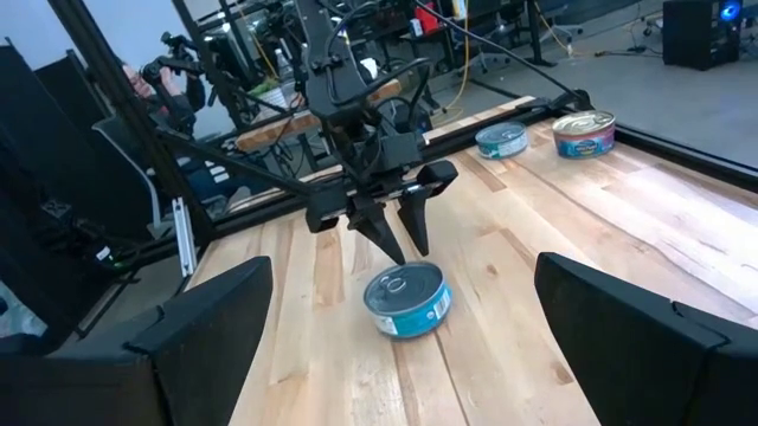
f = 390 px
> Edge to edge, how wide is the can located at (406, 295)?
For the can located at (406, 295), the width is 7.8 cm.
